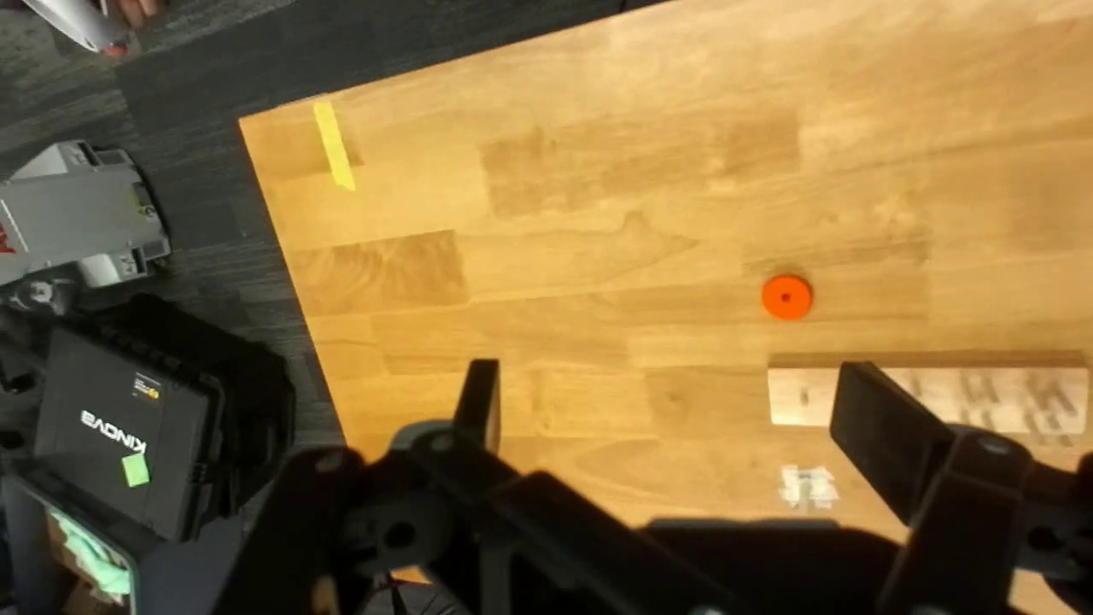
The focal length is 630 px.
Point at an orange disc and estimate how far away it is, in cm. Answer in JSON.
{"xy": [787, 291], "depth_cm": 50.6}
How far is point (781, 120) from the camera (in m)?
0.471
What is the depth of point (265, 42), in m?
1.734
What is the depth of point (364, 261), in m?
0.669
